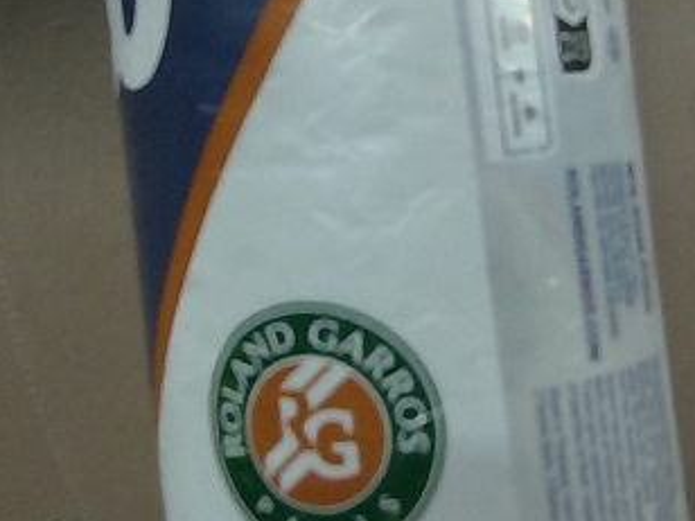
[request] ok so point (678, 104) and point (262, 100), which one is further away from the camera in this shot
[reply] Point (678, 104).
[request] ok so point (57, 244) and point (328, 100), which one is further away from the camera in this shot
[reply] Point (57, 244).
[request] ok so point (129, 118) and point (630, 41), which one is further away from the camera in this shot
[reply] Point (630, 41).
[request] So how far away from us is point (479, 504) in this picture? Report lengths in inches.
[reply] Approximately 4.8 inches.
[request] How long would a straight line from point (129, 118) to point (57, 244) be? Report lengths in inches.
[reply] Approximately 2.1 inches.
